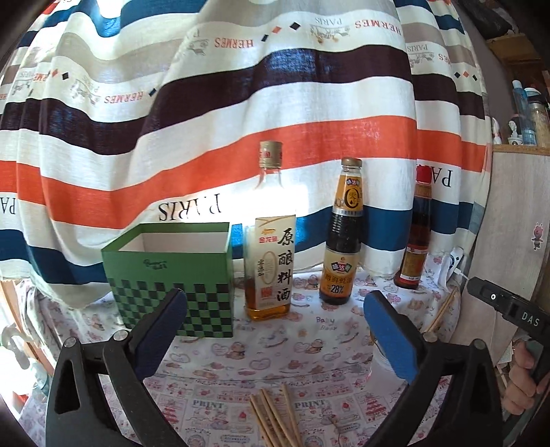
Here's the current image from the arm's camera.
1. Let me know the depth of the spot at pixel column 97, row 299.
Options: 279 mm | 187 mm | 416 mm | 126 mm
279 mm
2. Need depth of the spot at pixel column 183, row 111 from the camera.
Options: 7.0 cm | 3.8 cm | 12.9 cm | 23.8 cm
23.8 cm
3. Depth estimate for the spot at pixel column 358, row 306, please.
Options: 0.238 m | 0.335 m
0.335 m
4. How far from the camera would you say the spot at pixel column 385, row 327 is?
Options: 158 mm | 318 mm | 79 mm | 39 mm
79 mm
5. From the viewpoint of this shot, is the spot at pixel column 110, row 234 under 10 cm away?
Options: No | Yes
No
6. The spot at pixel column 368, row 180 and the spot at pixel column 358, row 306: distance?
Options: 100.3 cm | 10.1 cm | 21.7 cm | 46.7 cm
21.7 cm
